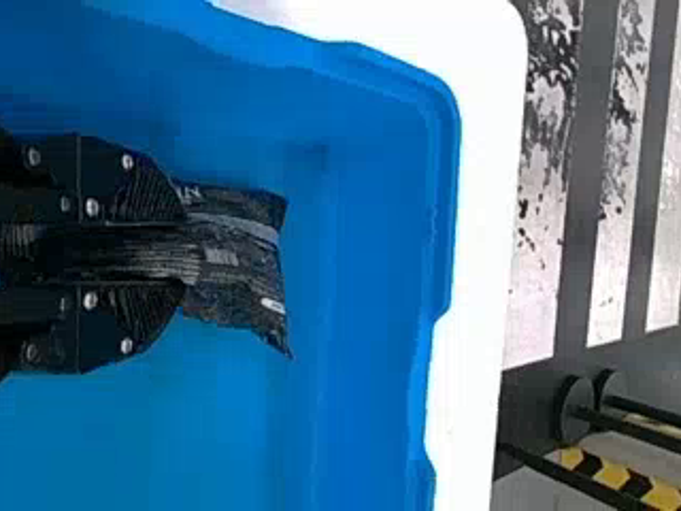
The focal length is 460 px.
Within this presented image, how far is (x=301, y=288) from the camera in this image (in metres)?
0.274

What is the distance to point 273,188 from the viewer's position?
26.1cm

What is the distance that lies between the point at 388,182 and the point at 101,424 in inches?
7.31

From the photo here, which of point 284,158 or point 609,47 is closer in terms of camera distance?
point 284,158

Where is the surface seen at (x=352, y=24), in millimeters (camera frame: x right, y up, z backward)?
(7, 141, -279)

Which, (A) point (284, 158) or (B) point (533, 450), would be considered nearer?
(A) point (284, 158)

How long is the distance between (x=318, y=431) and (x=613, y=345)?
2659 mm

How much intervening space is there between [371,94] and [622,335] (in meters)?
2.807

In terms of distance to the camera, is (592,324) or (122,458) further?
(592,324)

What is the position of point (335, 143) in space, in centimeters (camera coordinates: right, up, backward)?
(-0.3, 6.5, -26.6)

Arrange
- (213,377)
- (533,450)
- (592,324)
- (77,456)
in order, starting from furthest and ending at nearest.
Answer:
(592,324), (533,450), (213,377), (77,456)

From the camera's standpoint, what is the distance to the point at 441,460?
37.2 cm

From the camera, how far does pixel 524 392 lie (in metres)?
1.940

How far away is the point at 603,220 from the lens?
7.369 ft

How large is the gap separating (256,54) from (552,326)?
2.126 meters

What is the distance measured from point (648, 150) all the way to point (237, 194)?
288.6 centimetres

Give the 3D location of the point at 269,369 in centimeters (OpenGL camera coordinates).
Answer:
(-4.2, -6.6, -26.6)

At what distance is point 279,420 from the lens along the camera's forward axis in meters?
0.273

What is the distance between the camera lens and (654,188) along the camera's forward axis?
2.606m

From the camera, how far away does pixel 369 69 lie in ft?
0.659

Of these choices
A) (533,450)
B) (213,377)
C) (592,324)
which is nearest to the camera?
(213,377)

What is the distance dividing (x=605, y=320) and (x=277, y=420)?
2.519 meters

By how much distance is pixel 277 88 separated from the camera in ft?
0.647
